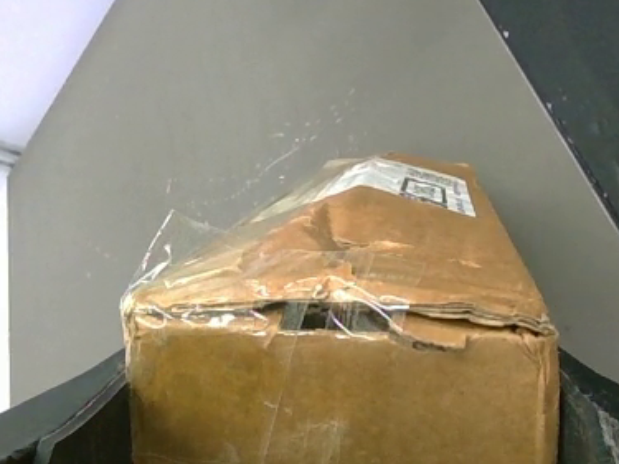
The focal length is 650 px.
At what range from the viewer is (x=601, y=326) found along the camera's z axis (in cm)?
26.9

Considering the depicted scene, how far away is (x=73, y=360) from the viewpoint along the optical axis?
668mm

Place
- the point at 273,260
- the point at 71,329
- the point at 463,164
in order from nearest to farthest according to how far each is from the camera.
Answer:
the point at 273,260
the point at 463,164
the point at 71,329

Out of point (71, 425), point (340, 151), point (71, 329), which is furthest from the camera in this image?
point (71, 329)

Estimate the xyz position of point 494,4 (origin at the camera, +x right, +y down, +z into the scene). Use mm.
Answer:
(101, -124, 351)

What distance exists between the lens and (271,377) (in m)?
0.10

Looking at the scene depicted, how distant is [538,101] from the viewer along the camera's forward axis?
31.8 centimetres

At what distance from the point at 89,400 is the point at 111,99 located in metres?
0.69

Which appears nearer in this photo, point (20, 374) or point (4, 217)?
point (20, 374)

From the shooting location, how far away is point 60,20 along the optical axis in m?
0.86

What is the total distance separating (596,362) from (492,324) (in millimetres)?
202

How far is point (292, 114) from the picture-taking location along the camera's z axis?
1.543 feet

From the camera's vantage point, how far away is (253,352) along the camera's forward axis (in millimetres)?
99

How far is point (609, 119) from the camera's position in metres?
0.28

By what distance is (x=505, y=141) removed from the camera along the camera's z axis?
0.33m

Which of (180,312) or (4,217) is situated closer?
(180,312)

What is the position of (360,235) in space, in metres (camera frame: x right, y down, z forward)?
(0.010, 0.001, 0.126)

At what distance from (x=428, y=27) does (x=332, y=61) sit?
8.4 centimetres

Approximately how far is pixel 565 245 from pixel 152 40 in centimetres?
52.7

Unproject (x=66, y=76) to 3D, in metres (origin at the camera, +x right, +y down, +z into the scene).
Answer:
(-0.343, -0.219, 0.937)

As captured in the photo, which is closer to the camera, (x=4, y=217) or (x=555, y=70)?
(x=555, y=70)

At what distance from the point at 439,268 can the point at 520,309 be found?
0.02 meters

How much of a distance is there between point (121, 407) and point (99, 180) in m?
0.64
